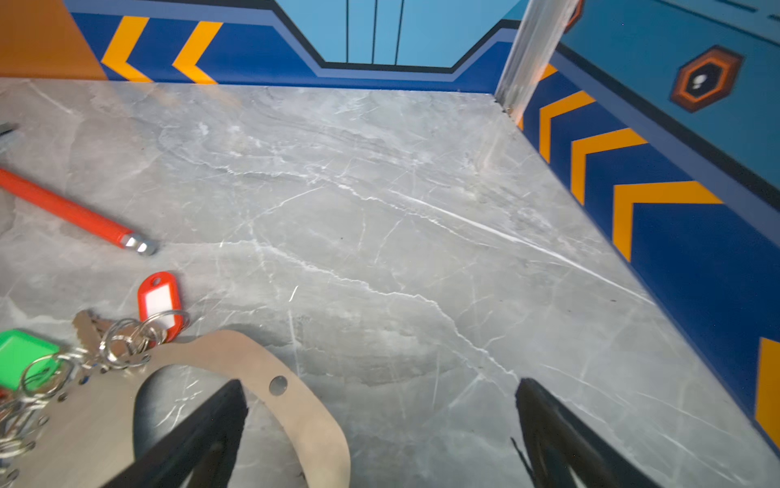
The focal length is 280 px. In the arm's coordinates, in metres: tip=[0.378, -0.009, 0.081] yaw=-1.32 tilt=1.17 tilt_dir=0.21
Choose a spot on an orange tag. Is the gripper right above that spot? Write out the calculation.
Orange tag: pixel (158, 290)
Spot straight below the gripper: (365, 426)
Offset right in the picture ≈ -0.137 m
Offset up in the picture ≈ 0.069 m
Picture right, in the arm's axes = (cos(yaw), sin(yaw)) = (cos(-1.32), sin(-1.32)) = (0.248, -0.969)
Picture up, in the arm's axes = (-sin(yaw), cos(yaw)) = (0.969, 0.248)
Move = offset right × picture right + offset up × picture up = -0.137 × (0.248, -0.969) + 0.069 × (0.969, 0.248) = (0.033, 0.150) m
New position = tip + move = (0.378, -0.009) + (0.033, 0.150) = (0.411, 0.141) m
Length of the move = √(0.033² + 0.150²) = 0.154 m
Lined up (within 0.02 m)? 0.154 ≥ 0.02, so no
